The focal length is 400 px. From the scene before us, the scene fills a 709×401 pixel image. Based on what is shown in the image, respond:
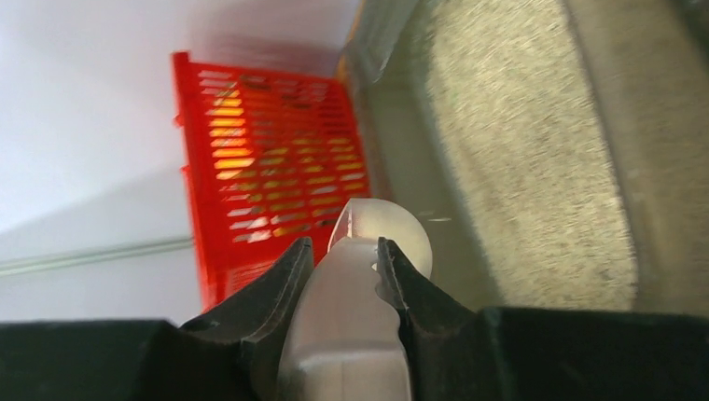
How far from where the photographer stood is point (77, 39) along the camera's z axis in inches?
19.07

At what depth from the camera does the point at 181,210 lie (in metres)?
0.94

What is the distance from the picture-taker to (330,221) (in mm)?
482

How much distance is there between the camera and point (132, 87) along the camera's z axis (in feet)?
1.89

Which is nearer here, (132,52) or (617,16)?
(617,16)

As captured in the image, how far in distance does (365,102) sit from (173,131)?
0.44 m

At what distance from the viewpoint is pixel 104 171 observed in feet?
2.39

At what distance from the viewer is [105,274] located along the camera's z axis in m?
1.04

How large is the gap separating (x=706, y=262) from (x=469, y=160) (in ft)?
0.79

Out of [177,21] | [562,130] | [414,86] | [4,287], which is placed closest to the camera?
[562,130]

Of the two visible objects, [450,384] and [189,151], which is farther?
[189,151]

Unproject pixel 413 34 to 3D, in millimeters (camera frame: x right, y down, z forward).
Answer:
(54, -151, 363)

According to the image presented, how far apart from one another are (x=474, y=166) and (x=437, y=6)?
148 mm

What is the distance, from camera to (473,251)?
0.37m

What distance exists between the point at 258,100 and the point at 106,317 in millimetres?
815

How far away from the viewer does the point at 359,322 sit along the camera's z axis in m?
0.09

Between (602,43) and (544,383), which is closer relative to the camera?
(544,383)

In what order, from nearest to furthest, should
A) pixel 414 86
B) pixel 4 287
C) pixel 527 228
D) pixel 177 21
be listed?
pixel 527 228 < pixel 414 86 < pixel 177 21 < pixel 4 287

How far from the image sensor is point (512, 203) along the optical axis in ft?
1.07

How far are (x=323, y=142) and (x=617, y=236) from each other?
0.37 m

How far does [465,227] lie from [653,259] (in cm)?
24.5

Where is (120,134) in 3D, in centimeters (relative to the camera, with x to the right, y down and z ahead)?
(-39.2, -11.0, 65.7)

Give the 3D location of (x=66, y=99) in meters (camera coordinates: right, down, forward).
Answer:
(-0.415, -0.146, 0.559)
